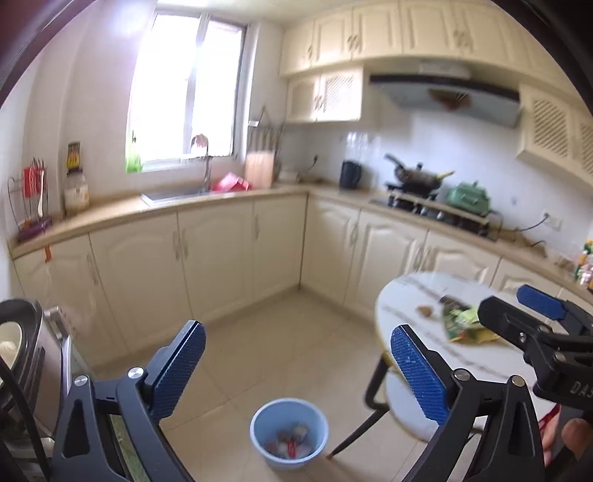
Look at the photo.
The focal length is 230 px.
Prompt: what is distance of the stove seen at (418, 202) to the camera
Answer in a sentence.
Response: The range from the camera to the stove seen at (418, 202) is 112.4 cm.

Prompt: what is distance of the light blue bin seen at (288, 432) to the camera
Answer in a sentence.
Response: The range from the camera to the light blue bin seen at (288, 432) is 73.3 cm.

Prompt: what is distance of pixel (476, 315) to the camera
Answer in a sentence.
Response: The range from the camera to pixel (476, 315) is 40.8 cm.

Prompt: what is distance of the kitchen floor seen at (259, 356) to the camera
Answer in a sentence.
Response: The range from the camera to the kitchen floor seen at (259, 356) is 120.4 cm.

Prompt: what is distance of pixel (360, 204) to the camera
Answer in a sentence.
Response: The range from the camera to pixel (360, 204) is 126.7 cm.

Prompt: what is distance of pixel (281, 68) to the camera
Answer in a sentence.
Response: The range from the camera to pixel (281, 68) is 156.9 cm.

Prompt: Give the 3D distance separating the light blue bin seen at (288, 432) and the kitchen floor seen at (259, 356). Answer in a sentence.
Response: The straight-line distance between the light blue bin seen at (288, 432) and the kitchen floor seen at (259, 356) is 52.3 cm.

